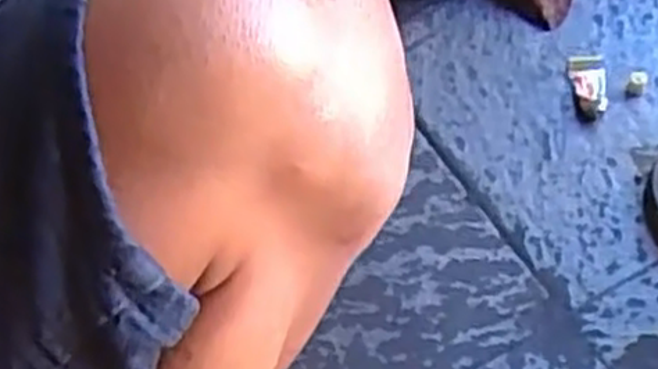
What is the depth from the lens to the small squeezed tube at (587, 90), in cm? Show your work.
Opposite edges: (584, 57), (589, 123)
Real size across the line of sight ≈ 5.3 cm
Size in the image = sqrt((589 - 584)^2 + (123 - 57)^2) = 66 px
Focal length ≈ 1020 px
Distance = focal length * real size / size in the image = 1020 * 5.3 / 66 = 81.9 cm
